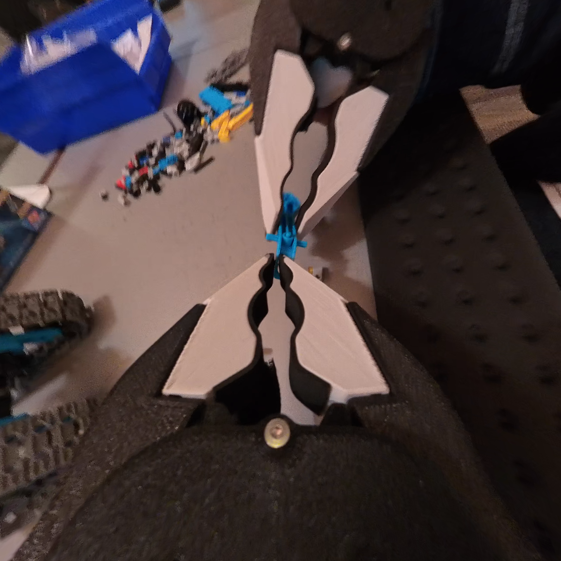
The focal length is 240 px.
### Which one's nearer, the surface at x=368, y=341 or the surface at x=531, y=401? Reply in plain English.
Looks like the surface at x=368, y=341.

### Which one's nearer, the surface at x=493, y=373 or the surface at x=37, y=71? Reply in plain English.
Looks like the surface at x=493, y=373.

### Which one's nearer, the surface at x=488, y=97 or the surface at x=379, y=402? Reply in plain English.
Looks like the surface at x=379, y=402.

